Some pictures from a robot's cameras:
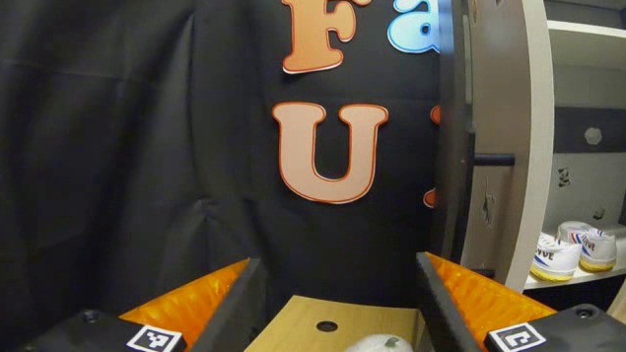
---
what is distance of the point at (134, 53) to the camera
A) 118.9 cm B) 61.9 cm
B
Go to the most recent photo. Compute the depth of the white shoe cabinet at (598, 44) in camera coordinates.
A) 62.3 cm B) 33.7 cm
B
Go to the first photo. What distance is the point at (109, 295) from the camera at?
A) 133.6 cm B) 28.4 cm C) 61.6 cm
C
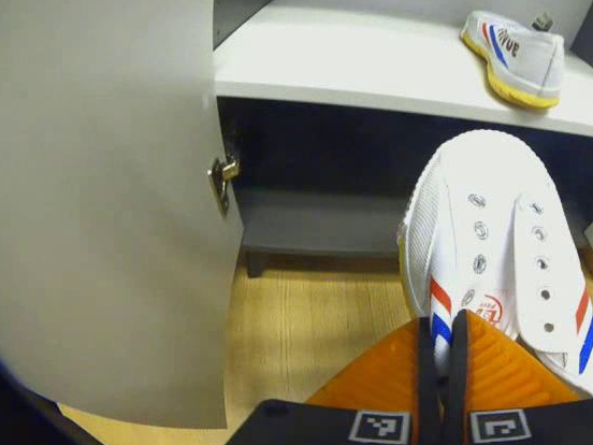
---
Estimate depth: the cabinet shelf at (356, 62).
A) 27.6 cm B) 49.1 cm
A
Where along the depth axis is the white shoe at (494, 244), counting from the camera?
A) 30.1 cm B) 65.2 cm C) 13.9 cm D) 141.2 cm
C
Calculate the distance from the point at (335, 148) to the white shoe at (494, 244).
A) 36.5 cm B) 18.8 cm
A
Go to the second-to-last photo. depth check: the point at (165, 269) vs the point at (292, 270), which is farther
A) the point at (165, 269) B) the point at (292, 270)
B
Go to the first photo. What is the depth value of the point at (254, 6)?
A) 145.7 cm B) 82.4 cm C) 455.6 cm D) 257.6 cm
B
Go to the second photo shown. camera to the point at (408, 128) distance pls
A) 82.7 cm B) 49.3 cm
B
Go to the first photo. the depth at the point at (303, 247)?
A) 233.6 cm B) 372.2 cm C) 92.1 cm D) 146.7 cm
C
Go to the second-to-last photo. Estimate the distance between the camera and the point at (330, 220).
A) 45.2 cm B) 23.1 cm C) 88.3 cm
C
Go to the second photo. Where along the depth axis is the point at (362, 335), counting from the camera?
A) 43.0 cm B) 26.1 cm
A
